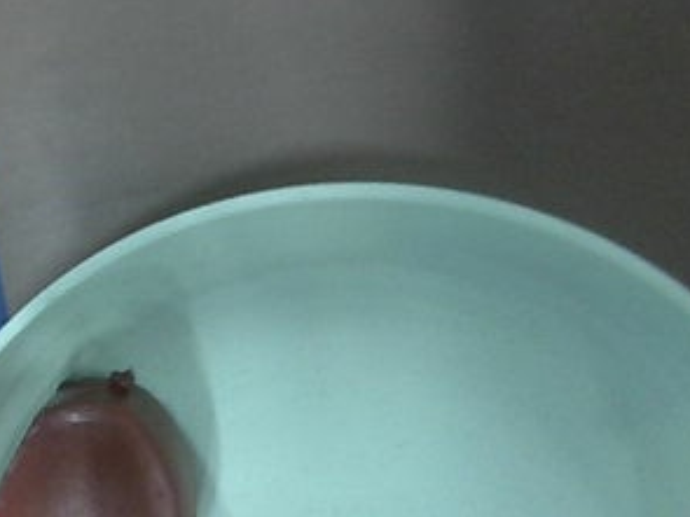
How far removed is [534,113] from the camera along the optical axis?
23.0 centimetres

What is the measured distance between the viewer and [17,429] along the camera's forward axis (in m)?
0.221

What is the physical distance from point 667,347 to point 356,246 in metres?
0.062

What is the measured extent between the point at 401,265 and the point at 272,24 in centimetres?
5.7

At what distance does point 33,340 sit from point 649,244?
0.418ft

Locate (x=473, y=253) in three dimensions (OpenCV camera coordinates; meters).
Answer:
(0.025, -0.001, 0.216)

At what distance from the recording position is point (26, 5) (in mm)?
224

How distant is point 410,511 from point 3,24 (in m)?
0.135

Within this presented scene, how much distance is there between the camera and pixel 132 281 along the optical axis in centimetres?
21.0

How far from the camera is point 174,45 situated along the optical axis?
22.6cm

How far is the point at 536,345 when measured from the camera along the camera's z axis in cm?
22.6

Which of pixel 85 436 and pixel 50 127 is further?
pixel 50 127

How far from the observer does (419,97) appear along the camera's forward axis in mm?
229

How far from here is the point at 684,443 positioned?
0.226 meters

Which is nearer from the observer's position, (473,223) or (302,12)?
(473,223)

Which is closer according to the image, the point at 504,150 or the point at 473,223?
the point at 473,223

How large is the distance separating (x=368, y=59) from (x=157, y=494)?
0.098m

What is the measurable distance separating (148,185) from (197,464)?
0.061 m

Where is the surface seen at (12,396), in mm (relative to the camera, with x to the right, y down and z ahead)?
(-68, 28, 216)

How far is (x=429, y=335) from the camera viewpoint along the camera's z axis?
228 mm

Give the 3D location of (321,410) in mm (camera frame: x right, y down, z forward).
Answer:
(-5, 32, 231)
